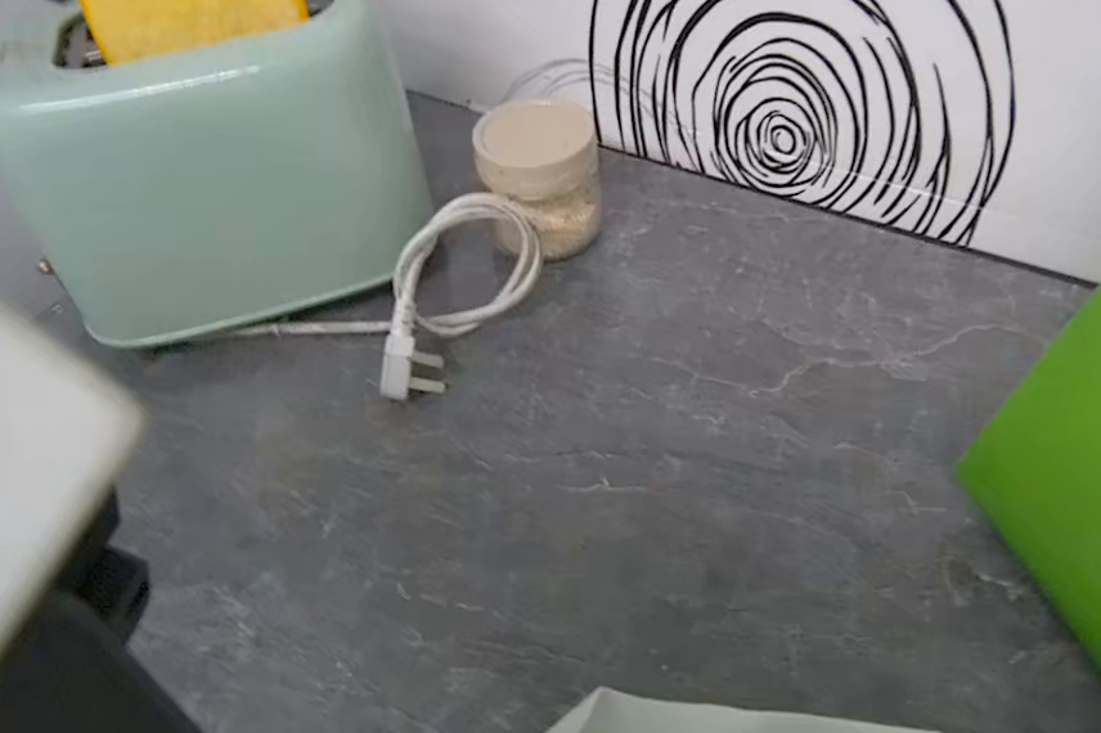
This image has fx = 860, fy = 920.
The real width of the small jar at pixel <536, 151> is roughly 7 cm.
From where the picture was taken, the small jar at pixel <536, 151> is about 54 cm away.
